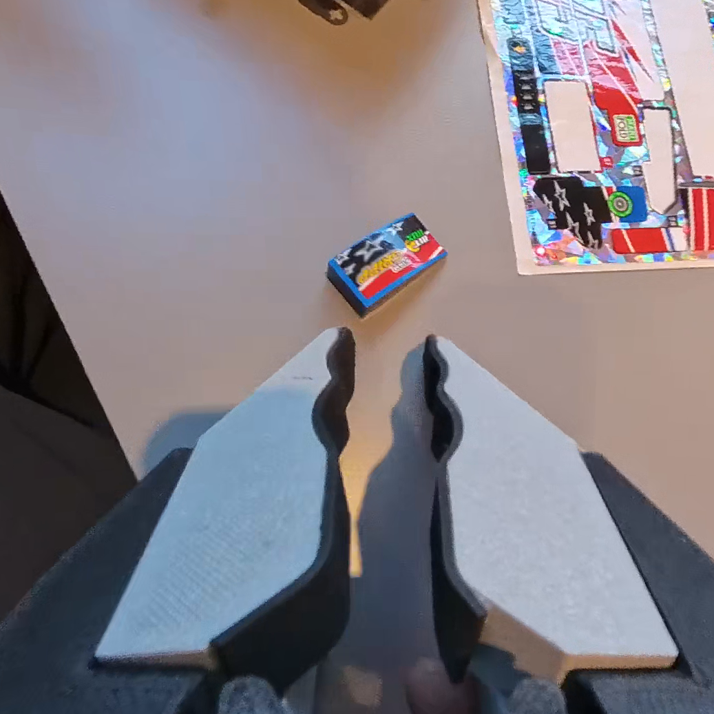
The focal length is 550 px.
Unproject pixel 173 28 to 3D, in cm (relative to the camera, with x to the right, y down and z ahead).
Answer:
(-5.3, -9.5, 17.4)

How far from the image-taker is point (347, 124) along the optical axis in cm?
17.2

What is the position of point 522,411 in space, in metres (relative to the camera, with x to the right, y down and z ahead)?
(0.032, 0.011, 0.103)

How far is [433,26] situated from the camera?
0.606 ft

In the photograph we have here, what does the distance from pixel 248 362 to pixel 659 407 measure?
11.9 cm

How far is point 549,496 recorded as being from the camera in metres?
0.083

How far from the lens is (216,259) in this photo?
0.157m

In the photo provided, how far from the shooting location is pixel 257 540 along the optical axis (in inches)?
3.04

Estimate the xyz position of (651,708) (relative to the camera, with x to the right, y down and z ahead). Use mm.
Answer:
(31, 38, 55)

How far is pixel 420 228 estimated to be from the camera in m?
0.162

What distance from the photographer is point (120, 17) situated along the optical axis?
17.3 centimetres

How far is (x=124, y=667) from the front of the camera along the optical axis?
6.2 cm

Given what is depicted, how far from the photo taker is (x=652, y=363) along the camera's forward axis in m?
0.161

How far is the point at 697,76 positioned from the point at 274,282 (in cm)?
16.1
